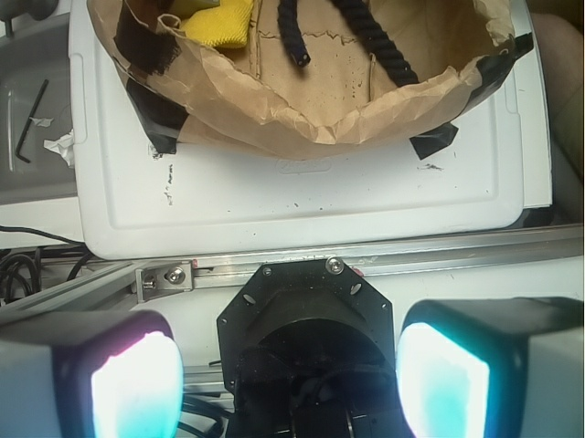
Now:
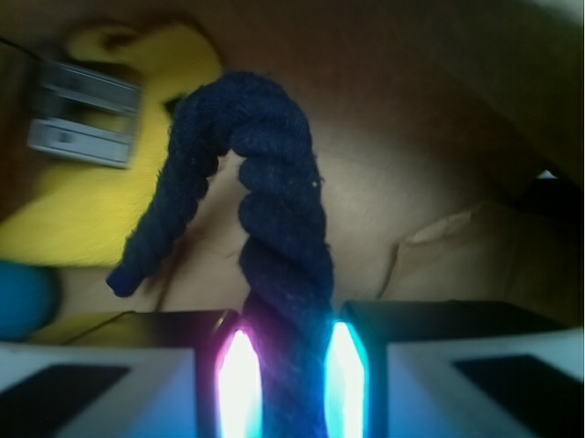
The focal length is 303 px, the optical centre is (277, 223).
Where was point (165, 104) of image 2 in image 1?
out of view
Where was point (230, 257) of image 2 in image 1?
[320, 47]
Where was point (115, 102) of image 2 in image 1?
out of view
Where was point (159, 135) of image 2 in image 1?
out of view
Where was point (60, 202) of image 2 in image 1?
[239, 29]
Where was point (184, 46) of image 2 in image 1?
out of view
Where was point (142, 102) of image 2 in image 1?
out of view
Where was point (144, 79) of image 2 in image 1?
out of view
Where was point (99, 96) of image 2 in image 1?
out of view
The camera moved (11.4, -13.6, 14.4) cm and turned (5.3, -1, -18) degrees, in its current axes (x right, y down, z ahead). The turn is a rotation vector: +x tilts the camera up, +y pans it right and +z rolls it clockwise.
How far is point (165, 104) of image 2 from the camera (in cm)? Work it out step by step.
Same point in image 1: out of view, so can't triangulate
Depth by eye: about 13.3 cm
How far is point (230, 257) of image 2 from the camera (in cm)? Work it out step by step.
Same point in image 1: (320, 47)
Lens distortion: small
Without the rotation = (320, 47) rotated by (-5.3, 1, 18) degrees = (369, 103)
Parallax in y = 103 - 257 = -154 px
Pixels from centre = 103 - 223 = -120 px
Depth = (focal length * move down - pixels from centre * move ahead) / parallax = (303 * (-13.6) - (-120) * 14.4) / (-154) = (-4120.8 - (-1728)) / (-154) = -2392.8 / (-154) = 15.5 cm
